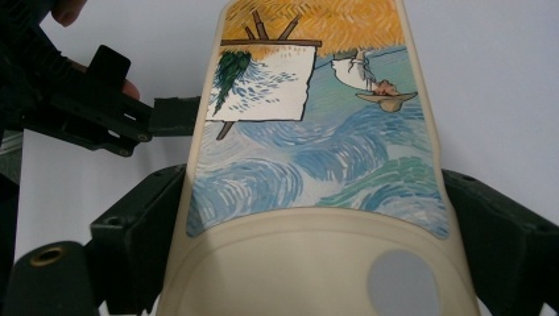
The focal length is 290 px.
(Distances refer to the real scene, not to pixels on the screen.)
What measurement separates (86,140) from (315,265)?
148 mm

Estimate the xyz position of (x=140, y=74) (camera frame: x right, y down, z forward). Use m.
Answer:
(-0.134, -0.081, 0.276)

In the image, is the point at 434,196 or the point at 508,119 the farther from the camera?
the point at 508,119

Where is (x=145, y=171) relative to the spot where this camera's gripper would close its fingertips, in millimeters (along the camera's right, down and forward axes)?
(-114, 5, 112)

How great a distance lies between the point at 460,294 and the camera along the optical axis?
0.216 ft

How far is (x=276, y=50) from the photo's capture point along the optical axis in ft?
0.326

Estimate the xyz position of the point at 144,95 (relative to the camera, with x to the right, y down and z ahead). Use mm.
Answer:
(-124, -57, 263)

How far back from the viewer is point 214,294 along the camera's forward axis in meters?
0.069

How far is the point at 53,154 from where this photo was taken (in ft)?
0.802

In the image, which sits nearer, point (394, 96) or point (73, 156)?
point (394, 96)

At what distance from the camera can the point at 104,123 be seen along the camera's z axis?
14.8 centimetres

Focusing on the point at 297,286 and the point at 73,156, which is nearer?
the point at 297,286

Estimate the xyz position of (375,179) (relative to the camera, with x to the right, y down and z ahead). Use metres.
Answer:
(0.026, 0.006, 0.077)

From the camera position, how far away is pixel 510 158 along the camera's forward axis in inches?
7.70

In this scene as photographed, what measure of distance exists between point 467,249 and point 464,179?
19 millimetres

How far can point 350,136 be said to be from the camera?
0.083 m

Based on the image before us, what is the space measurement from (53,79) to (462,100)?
26.2cm

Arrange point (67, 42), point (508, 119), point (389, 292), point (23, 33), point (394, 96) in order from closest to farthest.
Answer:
1. point (389, 292)
2. point (394, 96)
3. point (23, 33)
4. point (508, 119)
5. point (67, 42)

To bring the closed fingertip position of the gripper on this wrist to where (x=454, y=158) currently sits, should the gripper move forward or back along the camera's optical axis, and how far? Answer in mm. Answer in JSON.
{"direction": "forward", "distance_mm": 88}

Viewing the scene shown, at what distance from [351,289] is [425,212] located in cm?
2.7

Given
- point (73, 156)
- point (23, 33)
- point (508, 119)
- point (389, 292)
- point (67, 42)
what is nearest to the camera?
point (389, 292)

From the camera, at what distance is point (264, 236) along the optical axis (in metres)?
0.073

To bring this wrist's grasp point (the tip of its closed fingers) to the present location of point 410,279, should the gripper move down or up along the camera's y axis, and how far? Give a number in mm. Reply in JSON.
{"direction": "down", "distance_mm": 22}

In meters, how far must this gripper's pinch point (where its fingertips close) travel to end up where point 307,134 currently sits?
0.031

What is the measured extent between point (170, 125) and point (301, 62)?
0.090 meters

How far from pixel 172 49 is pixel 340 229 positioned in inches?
10.95

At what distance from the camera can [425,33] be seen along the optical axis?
0.256 meters
